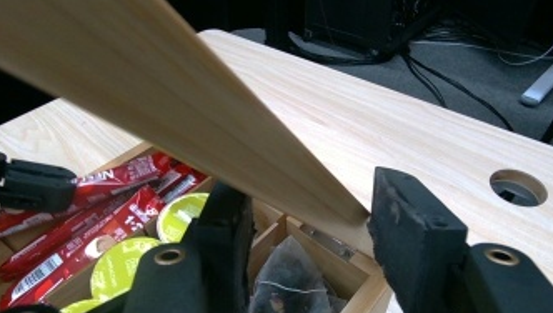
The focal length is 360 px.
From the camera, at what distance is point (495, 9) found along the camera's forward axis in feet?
5.271

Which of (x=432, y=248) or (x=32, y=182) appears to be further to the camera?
(x=32, y=182)

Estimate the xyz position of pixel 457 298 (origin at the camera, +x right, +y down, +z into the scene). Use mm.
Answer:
(35, 28, 68)

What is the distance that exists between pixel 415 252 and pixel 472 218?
11.63 inches

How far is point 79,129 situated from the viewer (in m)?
0.465

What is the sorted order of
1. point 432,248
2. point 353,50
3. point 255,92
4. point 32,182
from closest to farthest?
point 432,248 → point 32,182 → point 255,92 → point 353,50

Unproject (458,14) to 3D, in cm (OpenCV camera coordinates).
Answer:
(94.4, -73.5, 187.9)

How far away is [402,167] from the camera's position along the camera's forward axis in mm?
378

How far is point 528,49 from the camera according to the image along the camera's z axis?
1772 millimetres

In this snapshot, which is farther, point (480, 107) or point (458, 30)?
point (458, 30)

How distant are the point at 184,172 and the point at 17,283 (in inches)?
5.11

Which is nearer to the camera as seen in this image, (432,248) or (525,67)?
(432,248)

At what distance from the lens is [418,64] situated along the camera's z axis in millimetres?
1785

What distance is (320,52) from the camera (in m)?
1.858

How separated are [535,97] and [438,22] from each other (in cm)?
81.9

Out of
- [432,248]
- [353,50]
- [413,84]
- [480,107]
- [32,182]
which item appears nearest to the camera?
[432,248]

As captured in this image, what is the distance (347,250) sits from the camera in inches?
8.66

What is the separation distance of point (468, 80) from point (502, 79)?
15.6 cm

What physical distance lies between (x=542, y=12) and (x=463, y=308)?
218.1 cm

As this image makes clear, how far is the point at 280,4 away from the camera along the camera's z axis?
65.07 inches

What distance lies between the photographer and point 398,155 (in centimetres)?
39.3

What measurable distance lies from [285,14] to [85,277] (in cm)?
165.1

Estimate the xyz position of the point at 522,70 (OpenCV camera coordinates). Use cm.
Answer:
(116.0, -40.4, 169.8)
